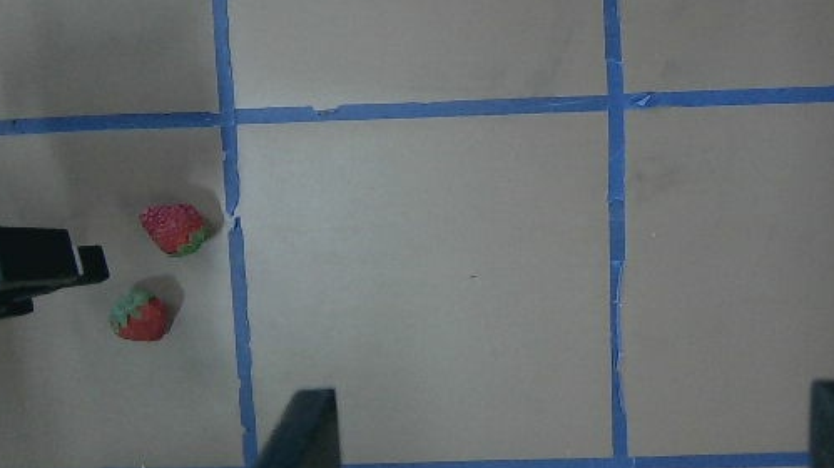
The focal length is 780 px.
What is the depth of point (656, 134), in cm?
48.5
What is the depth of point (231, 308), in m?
0.502
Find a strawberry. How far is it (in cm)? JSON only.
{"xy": [176, 228], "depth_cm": 46.7}
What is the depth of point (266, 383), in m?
0.508
